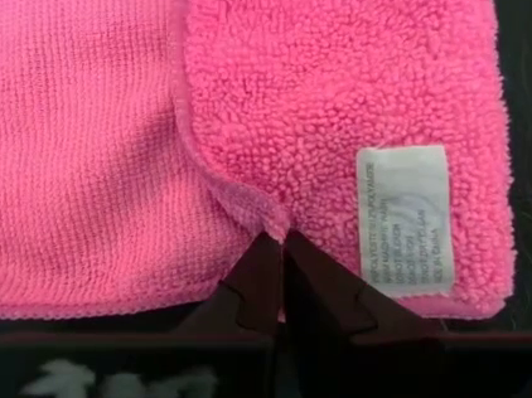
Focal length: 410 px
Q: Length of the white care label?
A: 4 centimeters
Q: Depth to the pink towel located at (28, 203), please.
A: 11 centimeters
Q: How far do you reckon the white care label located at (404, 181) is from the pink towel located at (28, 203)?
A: 10 centimeters
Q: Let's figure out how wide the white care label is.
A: 2 centimeters
